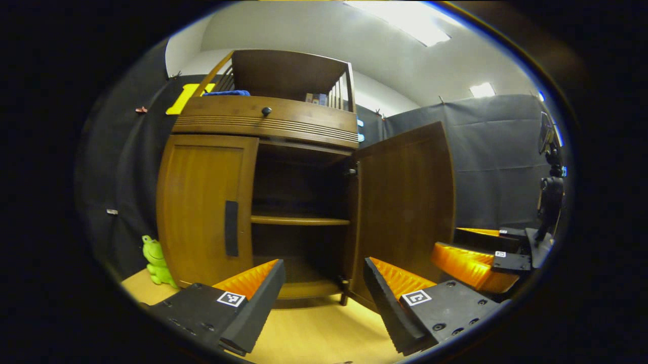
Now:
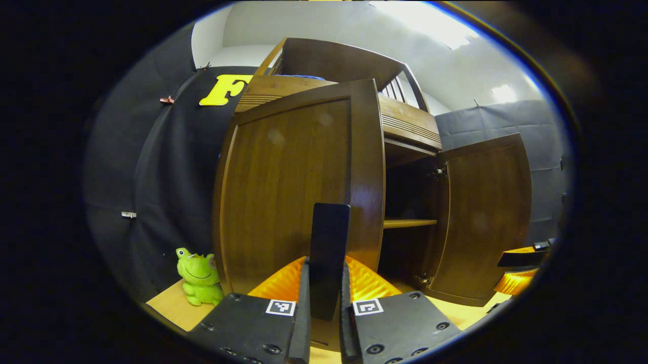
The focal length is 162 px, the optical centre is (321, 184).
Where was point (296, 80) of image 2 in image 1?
[219, 99]
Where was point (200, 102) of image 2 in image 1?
[167, 111]
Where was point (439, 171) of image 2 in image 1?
[352, 170]
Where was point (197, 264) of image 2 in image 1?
[155, 248]
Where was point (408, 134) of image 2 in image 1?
[313, 136]
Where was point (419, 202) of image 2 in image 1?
[339, 202]
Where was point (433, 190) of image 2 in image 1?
[347, 191]
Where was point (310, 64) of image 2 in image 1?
[258, 72]
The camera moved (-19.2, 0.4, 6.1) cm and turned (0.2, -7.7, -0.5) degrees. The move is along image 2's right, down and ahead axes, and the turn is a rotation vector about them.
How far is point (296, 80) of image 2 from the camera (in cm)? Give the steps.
In image 1: (219, 99)
Lens distortion: too large to triangulate
Depth by eye ≈ 32.4 cm
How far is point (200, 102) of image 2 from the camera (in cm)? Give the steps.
In image 1: (167, 111)
Lens distortion: too large to triangulate
Depth by eye ≈ 59.9 cm
